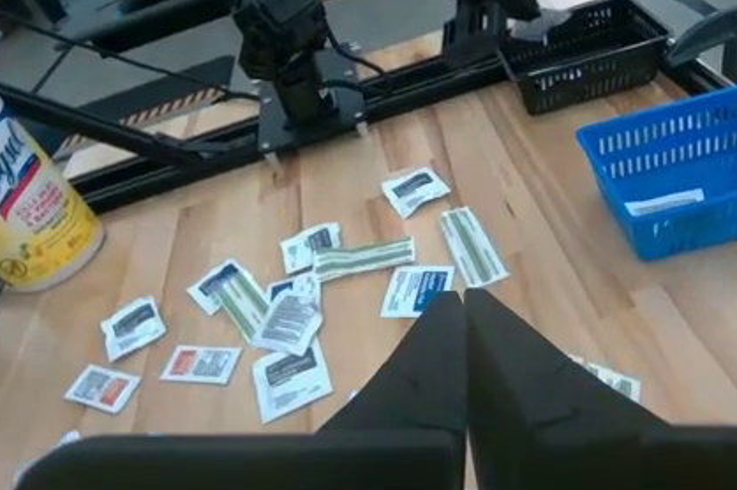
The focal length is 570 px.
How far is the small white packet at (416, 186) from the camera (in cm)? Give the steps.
True size ~ 5.2 cm
Edges: (389, 203), (436, 175)
Apparent size = sqrt((436 - 389)**2 + (203 - 175)**2) = 55 px
Depth = focal length * true size / apparent size = 570 * 5.2 / 55 = 53.9 cm
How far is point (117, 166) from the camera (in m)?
0.689
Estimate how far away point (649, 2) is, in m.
2.456
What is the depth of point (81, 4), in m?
1.170
